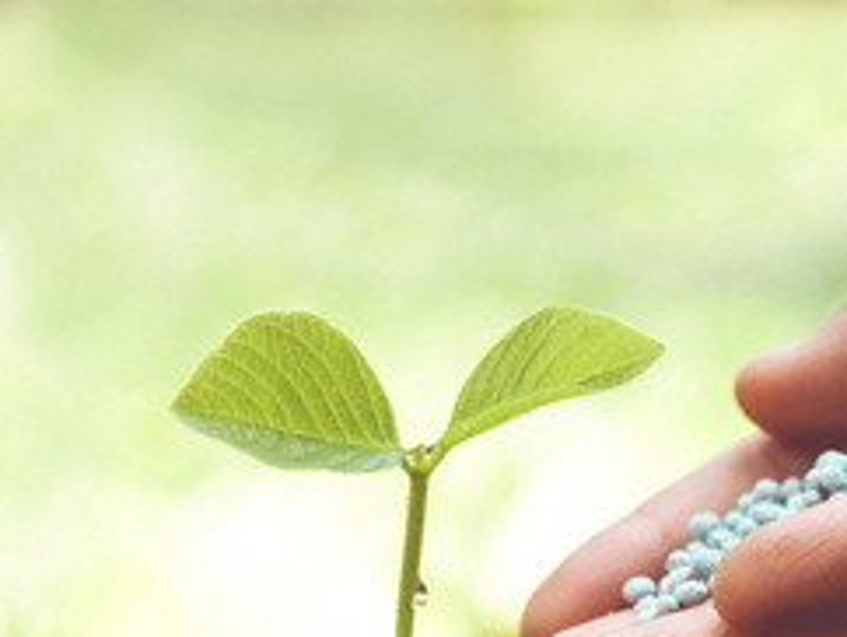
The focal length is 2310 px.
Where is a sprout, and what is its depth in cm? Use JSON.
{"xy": [358, 432], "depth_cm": 33.5}
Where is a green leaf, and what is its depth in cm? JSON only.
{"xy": [292, 397], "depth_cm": 33.2}
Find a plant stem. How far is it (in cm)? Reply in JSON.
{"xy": [407, 631], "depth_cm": 33.4}
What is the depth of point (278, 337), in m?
0.328
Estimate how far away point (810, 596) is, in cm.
33.4
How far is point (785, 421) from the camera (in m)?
0.420
